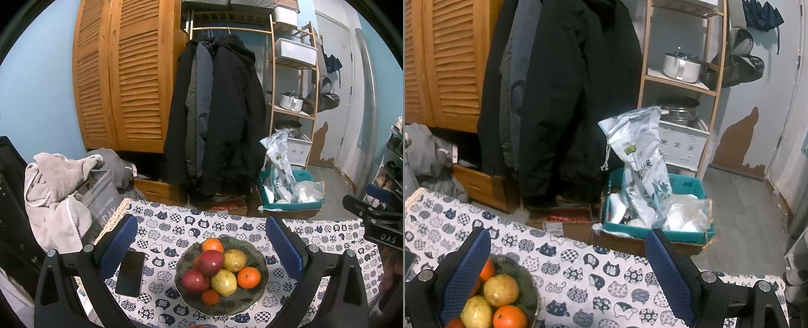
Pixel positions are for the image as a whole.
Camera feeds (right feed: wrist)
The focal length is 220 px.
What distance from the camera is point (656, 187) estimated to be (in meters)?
0.681

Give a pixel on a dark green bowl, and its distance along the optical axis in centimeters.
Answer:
[526,285], 35.8 centimeters

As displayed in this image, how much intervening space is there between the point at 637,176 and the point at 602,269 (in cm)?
29.1

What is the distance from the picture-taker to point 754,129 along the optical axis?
146.0cm

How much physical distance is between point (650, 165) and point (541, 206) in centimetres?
52.4

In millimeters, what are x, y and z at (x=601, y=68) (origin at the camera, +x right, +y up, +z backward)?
(-6, 279, -602)

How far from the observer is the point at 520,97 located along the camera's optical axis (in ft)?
1.921

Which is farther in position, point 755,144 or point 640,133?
point 755,144

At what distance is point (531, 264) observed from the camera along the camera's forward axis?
426 mm

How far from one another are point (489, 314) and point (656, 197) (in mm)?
544

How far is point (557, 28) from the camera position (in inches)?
20.46

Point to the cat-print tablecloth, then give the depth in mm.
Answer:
(596,299), 377 mm

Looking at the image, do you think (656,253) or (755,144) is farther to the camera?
(755,144)

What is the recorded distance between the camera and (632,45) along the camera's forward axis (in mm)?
807

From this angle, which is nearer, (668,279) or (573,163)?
(668,279)

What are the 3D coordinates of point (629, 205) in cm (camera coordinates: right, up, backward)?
(7.6, -12.9, -68.4)

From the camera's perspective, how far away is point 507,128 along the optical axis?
2.082 ft

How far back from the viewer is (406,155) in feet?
1.633

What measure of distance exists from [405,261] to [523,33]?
70.9 centimetres
